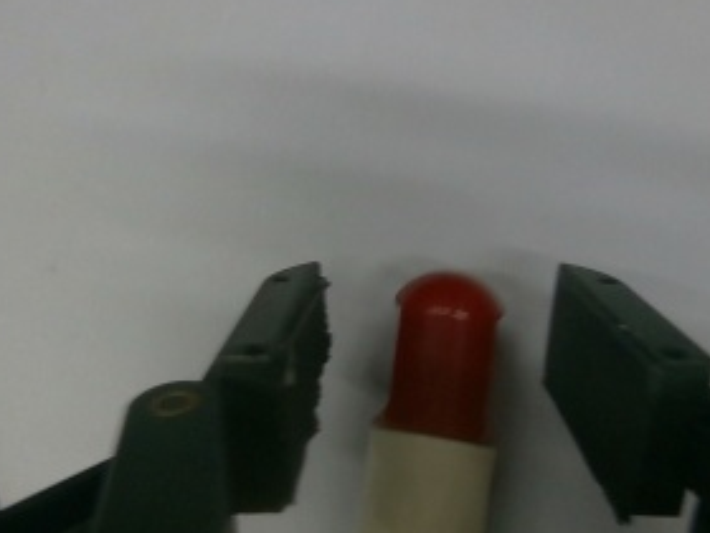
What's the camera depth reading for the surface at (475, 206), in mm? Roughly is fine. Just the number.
125
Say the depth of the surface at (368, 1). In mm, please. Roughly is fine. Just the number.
145
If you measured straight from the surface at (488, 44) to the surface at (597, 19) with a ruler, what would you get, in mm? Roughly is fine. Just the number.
29
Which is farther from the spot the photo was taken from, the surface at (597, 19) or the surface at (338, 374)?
surface at (597, 19)
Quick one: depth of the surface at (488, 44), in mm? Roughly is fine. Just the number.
137
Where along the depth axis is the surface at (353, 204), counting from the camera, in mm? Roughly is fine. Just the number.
127
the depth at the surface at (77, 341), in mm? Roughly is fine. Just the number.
124
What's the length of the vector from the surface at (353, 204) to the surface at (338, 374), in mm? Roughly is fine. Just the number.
39
